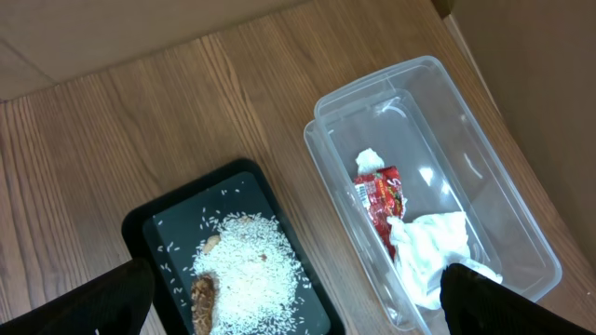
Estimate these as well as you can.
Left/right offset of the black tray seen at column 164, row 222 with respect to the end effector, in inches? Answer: About 7.1 in to the left, I think.
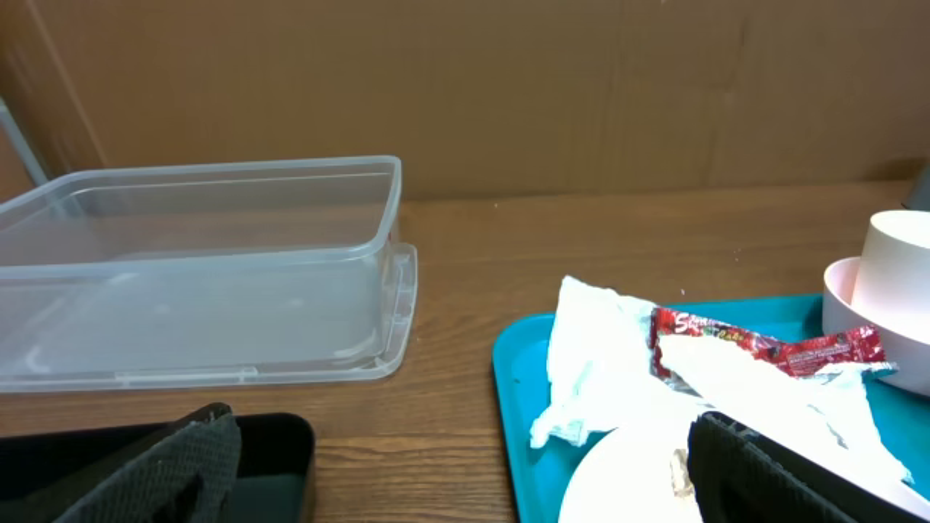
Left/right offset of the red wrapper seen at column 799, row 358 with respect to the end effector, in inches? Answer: About 8.3 in to the right, I think.
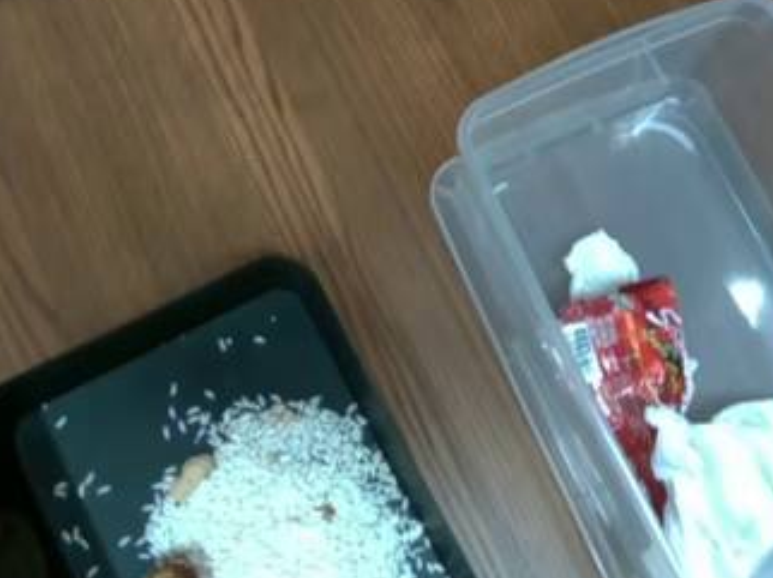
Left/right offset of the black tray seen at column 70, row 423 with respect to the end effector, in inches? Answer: About 7.1 in to the left, I think.
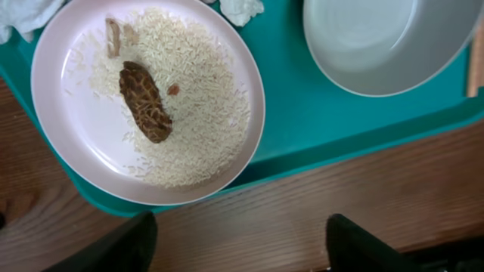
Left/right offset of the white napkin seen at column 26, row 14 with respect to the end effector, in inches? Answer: About 6.3 in to the left, I think.
